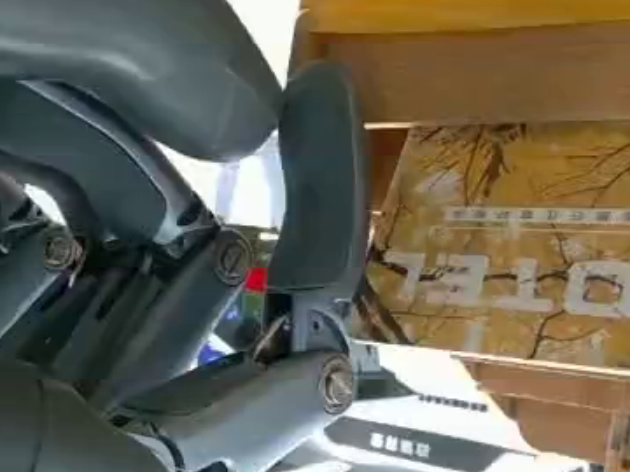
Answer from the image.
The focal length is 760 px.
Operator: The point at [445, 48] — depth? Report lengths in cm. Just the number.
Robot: 12.5
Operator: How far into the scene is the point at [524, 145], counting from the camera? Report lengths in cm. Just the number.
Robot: 11.6
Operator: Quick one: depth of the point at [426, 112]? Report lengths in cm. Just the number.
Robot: 12.5
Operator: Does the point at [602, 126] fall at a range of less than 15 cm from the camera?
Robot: Yes
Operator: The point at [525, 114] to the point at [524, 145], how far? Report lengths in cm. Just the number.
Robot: 0.5
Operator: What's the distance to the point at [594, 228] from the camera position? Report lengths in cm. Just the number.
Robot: 10.4
